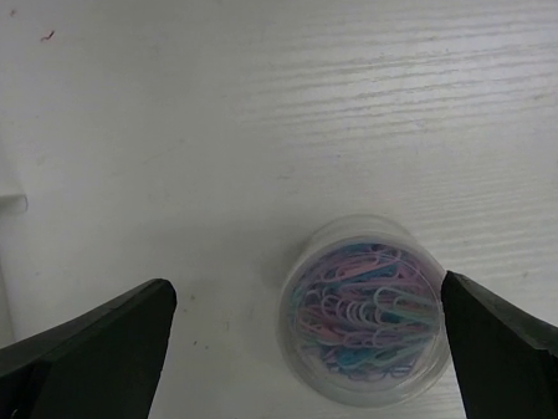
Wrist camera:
The picture puts the point at (484, 119) at a depth of 7.6 inches.
Looking at the point at (61, 340) and the point at (413, 299), the one further back is the point at (413, 299).
Measured from the camera, the point at (527, 211) is 7.6 inches away.
